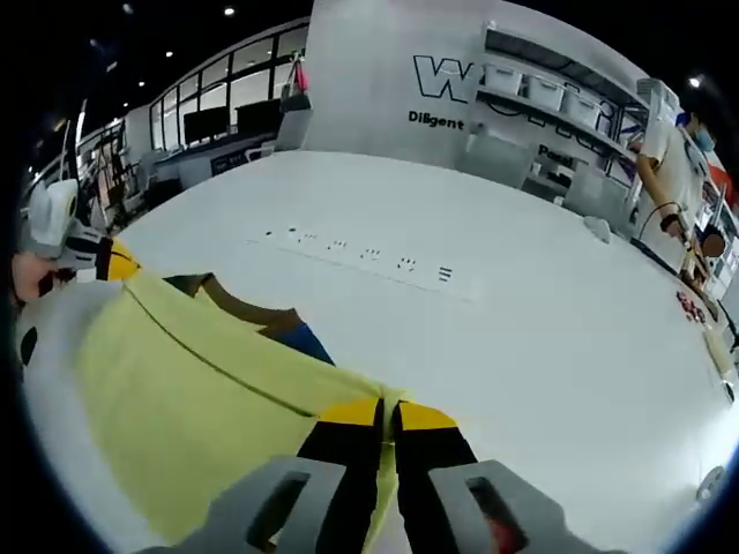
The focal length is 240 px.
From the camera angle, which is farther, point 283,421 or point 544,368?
point 544,368

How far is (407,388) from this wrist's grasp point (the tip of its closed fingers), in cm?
2.9

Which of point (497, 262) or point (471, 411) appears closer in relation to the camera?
point (471, 411)

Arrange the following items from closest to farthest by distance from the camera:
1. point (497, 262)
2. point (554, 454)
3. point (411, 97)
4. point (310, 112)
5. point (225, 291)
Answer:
point (554, 454) < point (225, 291) < point (497, 262) < point (310, 112) < point (411, 97)

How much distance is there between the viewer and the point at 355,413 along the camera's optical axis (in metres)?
0.090

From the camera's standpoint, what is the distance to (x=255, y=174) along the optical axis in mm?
536

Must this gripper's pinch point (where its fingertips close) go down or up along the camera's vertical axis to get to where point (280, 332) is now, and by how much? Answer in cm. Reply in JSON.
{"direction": "up", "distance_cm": 2.2}

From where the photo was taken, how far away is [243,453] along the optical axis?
9.3cm

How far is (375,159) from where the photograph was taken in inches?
27.30

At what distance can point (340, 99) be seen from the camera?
1.876m

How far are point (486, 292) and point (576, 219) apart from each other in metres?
0.601

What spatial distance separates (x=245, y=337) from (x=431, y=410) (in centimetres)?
12.6

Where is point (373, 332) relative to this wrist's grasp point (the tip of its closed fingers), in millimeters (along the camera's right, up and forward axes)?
(-19, 21, 61)

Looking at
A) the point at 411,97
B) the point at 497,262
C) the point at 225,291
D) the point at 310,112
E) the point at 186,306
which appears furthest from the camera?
the point at 411,97

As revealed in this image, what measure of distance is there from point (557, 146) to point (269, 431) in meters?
2.670

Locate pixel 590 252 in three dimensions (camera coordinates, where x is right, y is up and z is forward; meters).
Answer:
(0.439, 0.079, 0.375)

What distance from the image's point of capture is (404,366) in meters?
0.168

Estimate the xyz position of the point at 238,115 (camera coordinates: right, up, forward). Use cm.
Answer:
(-217.1, 259.9, 246.2)

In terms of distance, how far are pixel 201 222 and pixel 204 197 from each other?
0.523ft

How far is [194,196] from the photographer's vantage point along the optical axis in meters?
0.427

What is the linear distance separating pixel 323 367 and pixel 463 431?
0.097 metres

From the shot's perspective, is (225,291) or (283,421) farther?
(225,291)

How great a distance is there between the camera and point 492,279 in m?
0.256

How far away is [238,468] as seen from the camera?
0.282 ft

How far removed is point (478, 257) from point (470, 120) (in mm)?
1613

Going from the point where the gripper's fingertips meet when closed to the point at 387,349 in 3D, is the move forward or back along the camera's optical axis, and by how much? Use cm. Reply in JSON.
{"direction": "forward", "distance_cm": 5.0}

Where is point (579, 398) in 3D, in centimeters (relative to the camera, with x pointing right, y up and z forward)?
(16.7, -9.4, 14.3)
